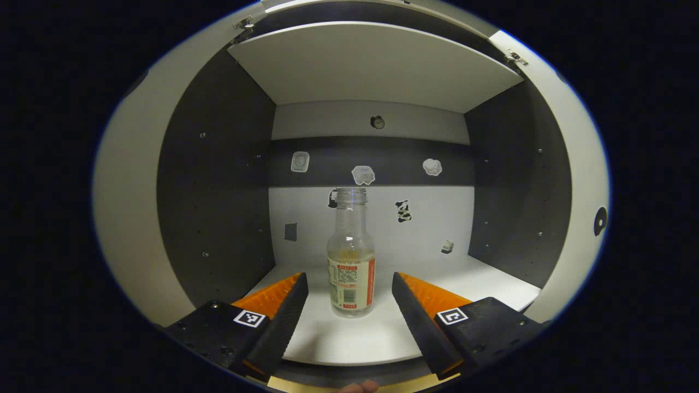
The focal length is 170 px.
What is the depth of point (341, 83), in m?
0.275
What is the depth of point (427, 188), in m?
0.347
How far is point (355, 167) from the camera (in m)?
0.342
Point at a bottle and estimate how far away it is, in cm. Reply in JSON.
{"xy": [350, 254], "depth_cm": 18.8}
